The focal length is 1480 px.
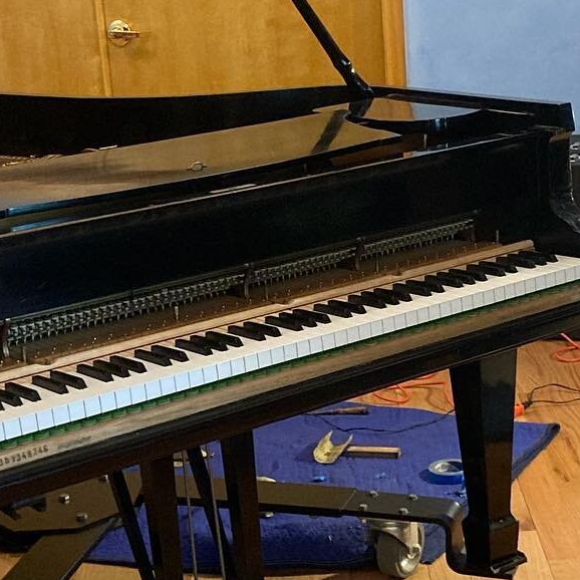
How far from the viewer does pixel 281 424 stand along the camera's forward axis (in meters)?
4.01

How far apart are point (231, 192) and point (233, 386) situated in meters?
0.33

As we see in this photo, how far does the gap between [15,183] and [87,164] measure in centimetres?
19

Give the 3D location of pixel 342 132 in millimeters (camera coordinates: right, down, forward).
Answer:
(98, -289, 2730)

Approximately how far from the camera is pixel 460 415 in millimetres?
2860

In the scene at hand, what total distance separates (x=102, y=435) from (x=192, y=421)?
142mm

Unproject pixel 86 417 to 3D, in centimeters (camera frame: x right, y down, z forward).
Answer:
(-28, 18, 206)

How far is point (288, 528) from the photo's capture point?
3.31 metres

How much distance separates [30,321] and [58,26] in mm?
3175

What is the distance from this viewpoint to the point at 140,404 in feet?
6.92

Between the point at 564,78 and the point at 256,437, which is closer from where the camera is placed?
the point at 256,437

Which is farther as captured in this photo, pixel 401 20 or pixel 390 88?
pixel 401 20

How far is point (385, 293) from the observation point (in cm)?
245

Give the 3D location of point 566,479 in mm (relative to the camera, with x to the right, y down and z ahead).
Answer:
(666, 458, 3515)

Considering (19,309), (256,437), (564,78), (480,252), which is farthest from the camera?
(564,78)

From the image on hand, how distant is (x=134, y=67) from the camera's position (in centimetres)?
523

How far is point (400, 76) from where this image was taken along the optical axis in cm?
507

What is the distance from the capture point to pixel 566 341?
15.2 ft

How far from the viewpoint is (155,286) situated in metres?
2.31

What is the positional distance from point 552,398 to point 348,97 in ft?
4.37

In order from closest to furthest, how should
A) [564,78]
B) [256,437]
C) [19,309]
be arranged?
1. [19,309]
2. [256,437]
3. [564,78]

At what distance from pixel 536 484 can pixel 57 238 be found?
1.70m
